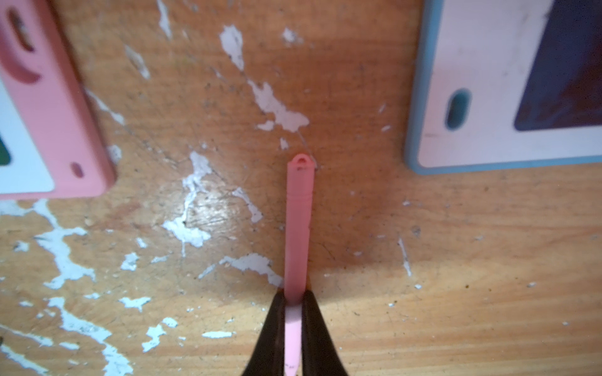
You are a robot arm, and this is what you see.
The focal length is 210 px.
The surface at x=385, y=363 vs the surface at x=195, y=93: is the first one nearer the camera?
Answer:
No
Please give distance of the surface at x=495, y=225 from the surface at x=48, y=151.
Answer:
Approximately 156 mm
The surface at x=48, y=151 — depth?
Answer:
Approximately 64 mm
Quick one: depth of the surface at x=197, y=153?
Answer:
Approximately 69 mm
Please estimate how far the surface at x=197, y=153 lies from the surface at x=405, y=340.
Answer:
Approximately 128 mm
